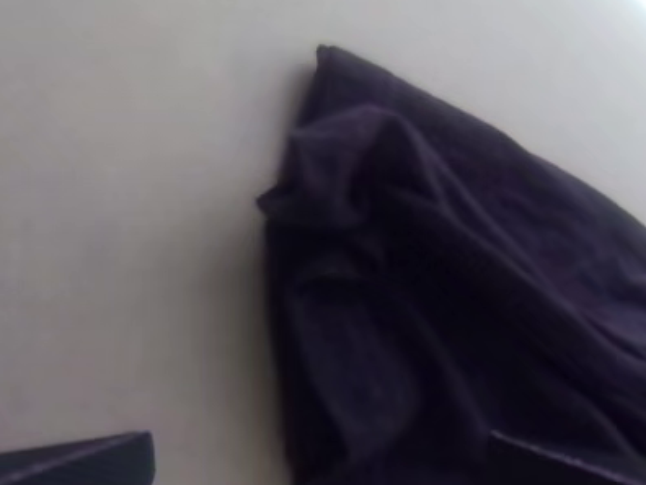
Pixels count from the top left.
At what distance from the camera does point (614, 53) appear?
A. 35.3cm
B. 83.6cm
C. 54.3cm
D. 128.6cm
A
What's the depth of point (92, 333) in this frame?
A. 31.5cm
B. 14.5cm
B
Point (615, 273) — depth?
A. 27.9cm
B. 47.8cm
A
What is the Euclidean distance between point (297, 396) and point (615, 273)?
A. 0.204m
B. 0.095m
A
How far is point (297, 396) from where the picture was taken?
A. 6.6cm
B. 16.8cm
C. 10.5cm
B
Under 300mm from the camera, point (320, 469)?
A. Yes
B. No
A
